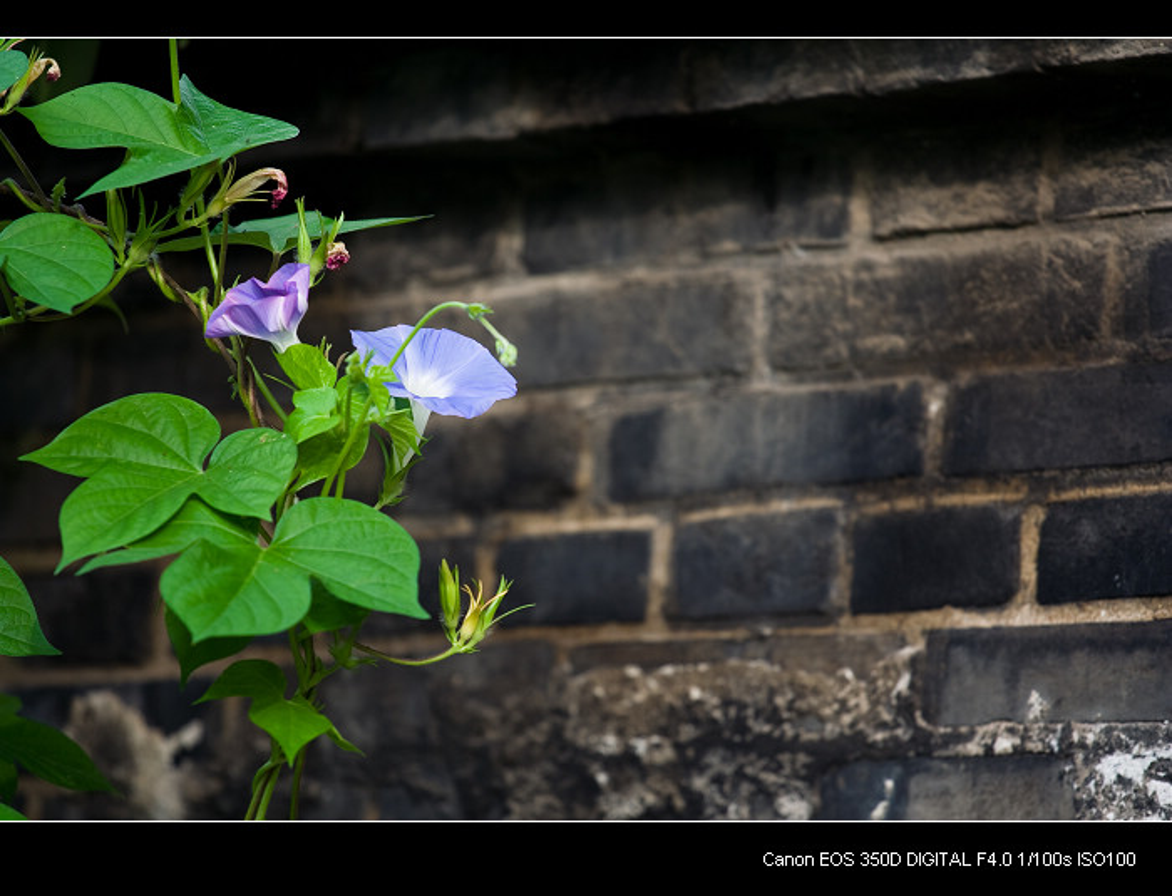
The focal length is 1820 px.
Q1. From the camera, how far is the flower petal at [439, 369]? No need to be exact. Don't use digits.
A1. Seven hundred forty millimetres.

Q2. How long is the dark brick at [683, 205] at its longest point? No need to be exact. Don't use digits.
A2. Two hundred fifteen millimetres.

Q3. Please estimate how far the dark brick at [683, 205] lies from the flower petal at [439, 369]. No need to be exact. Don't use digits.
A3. Five hundred five millimetres.

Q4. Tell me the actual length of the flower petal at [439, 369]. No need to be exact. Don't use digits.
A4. Sixty-nine millimetres.

